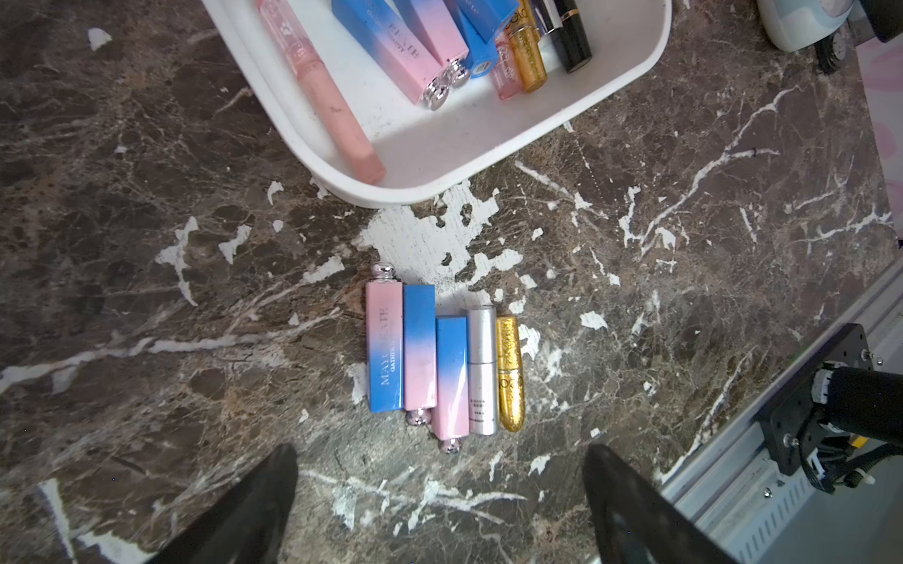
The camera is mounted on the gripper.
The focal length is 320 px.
[request] How do I get my jaws over to the white storage box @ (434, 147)? Need all three directions. Write numbers in words.
[reply] left by zero centimetres, up by seven centimetres and forward by sixteen centimetres
[request] How far is the gold lipstick @ (512, 400) from where the fingertips are? Write numbers in words.
[reply] thirteen centimetres
